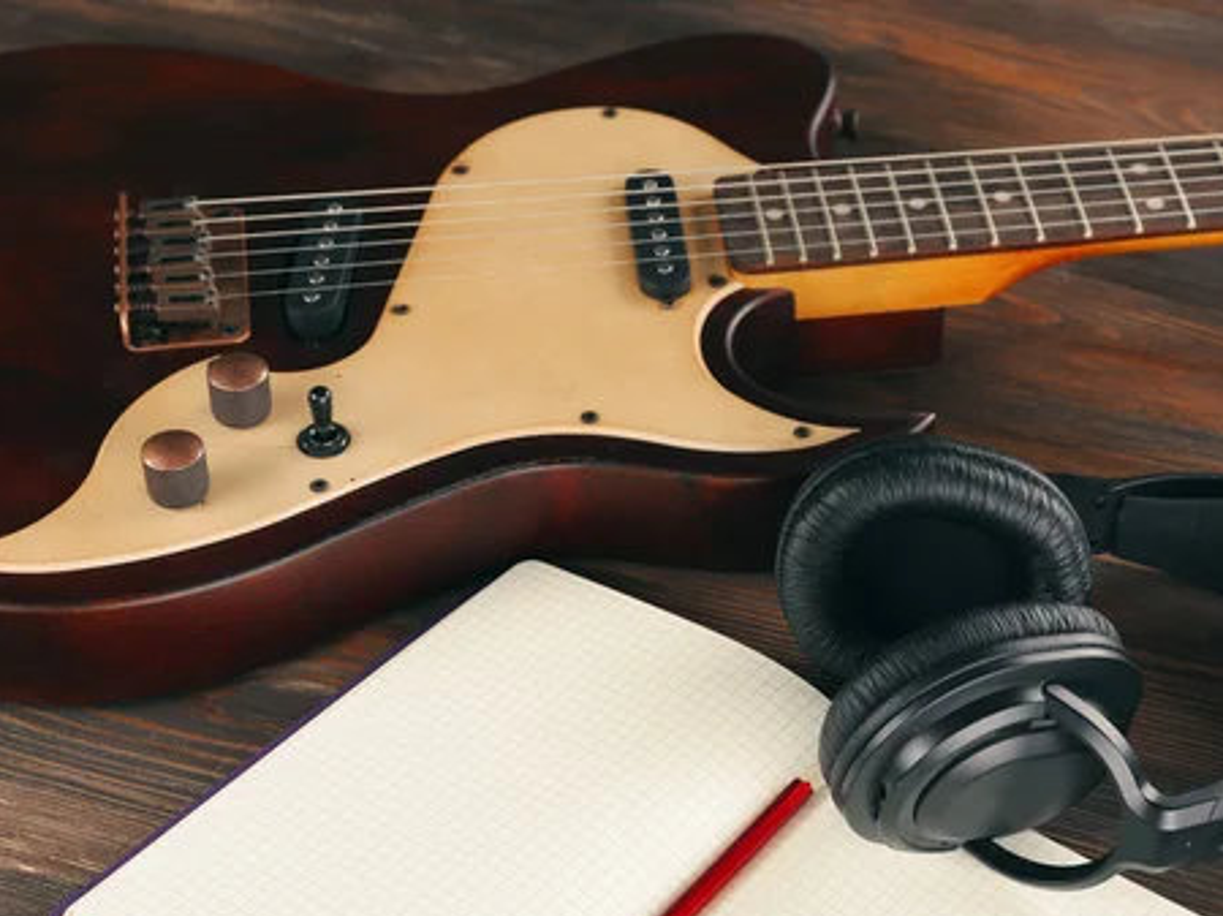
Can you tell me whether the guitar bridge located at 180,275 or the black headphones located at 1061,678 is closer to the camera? the black headphones
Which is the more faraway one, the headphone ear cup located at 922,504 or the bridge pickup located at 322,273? the bridge pickup
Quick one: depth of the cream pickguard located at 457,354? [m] about 1.112 m
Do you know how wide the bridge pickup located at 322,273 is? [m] about 0.021 m
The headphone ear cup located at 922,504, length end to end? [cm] about 9.5 cm
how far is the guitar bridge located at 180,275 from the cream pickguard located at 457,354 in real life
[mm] about 104 mm
